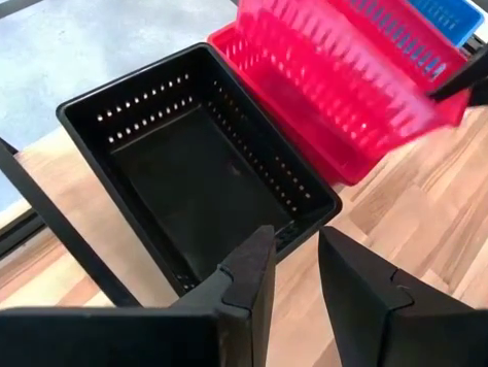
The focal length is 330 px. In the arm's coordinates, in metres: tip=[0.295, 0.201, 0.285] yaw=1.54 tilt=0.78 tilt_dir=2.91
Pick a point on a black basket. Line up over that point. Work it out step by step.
Black basket: at (198, 172)
Spot straight below the gripper: (233, 306)
Error right in the picture ≈ -0.043 m
Error up in the picture ≈ 0.087 m
Picture right, in the arm's axes = (cos(yaw), sin(yaw)) = (cos(1.54), sin(1.54)) = (0.031, 1.000)
Picture up, in the arm's axes = (-sin(yaw), cos(yaw)) = (-1.000, 0.031)
Move = error right × picture right + error up × picture up = -0.043 × (0.031, 1.000) + 0.087 × (-1.000, 0.031) = (-0.088, -0.040) m
Goal = tip + move = (0.295, 0.201) + (-0.088, -0.040) = (0.207, 0.161) m
Distance to move = √((-0.088)² + (-0.040)²) = 0.097 m
Lined up already (within 0.02 m)? 0.097 ≥ 0.02, so no
